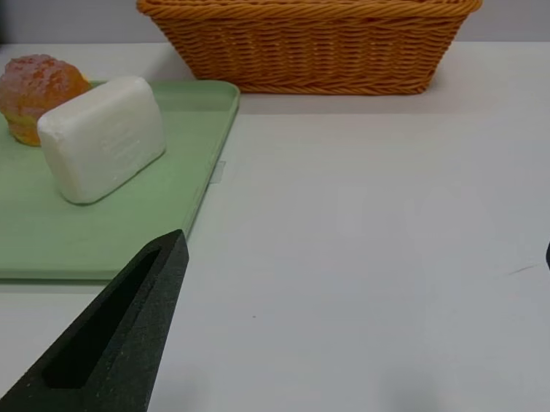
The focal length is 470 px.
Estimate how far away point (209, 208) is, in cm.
32.1
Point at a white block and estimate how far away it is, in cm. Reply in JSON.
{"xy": [103, 137], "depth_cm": 30.7}
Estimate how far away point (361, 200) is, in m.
0.326
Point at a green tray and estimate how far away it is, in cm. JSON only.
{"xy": [25, 235], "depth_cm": 29.8}
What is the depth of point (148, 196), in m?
0.328
